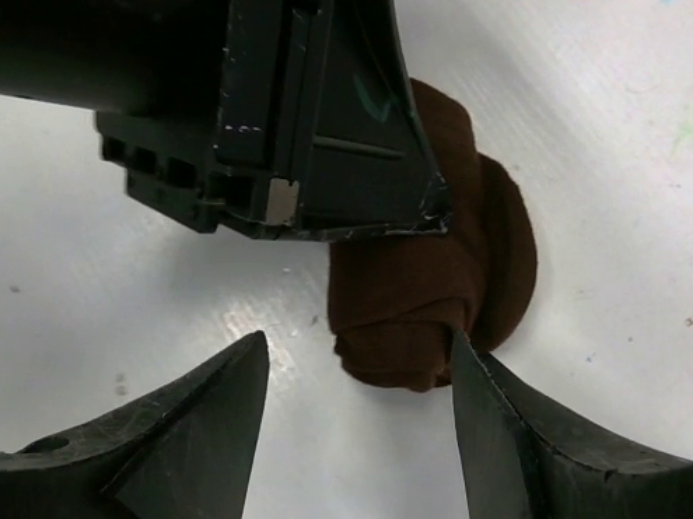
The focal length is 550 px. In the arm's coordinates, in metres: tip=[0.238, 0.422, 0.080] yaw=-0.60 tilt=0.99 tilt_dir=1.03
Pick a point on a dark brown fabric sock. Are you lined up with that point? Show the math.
Dark brown fabric sock: at (401, 291)
Spot straight below the gripper: (371, 348)
Offset right in the picture ≈ 0.011 m
Offset up in the picture ≈ 0.018 m
Picture right, in the arm's axes = (cos(yaw), sin(yaw)) = (cos(-0.60), sin(-0.60)) = (0.825, -0.565)
Picture up, in the arm's axes = (-sin(yaw), cos(yaw)) = (0.565, 0.825)
Move = offset right × picture right + offset up × picture up = 0.011 × (0.825, -0.565) + 0.018 × (0.565, 0.825) = (0.019, 0.009) m
Target = tip + move = (0.238, 0.422) + (0.019, 0.009) = (0.257, 0.431) m
Distance to move = √(0.019² + 0.009²) = 0.021 m
Lined up (within 0.02 m)? 0.021 ≥ 0.02, so no
